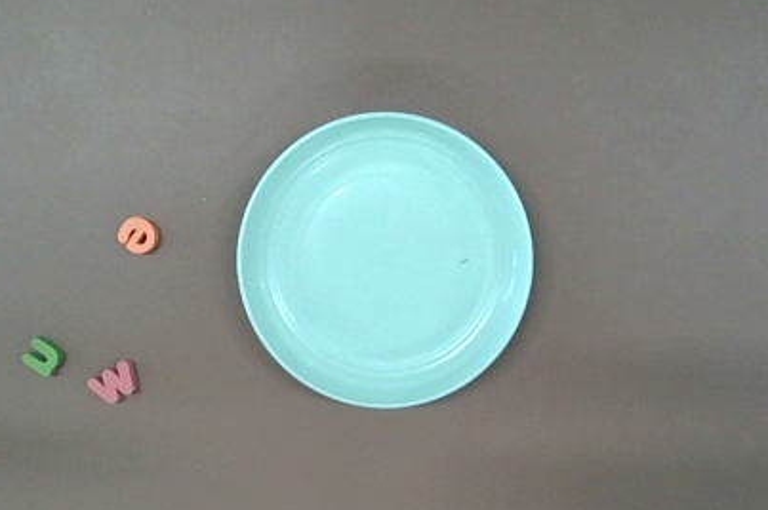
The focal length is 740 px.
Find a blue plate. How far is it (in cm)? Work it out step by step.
Position in the image: (387, 254)
Edge pixels: (237, 259), (532, 259)
Size in pixels = 532 - 237 = 295 px
Actual size ≈ 19.8 cm
Depth = focal length · actual size / size in pixels = 740 · 19.8 / 295 = 49.7 cm
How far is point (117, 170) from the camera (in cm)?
51.6
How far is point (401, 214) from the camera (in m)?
0.51
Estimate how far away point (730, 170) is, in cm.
49.4
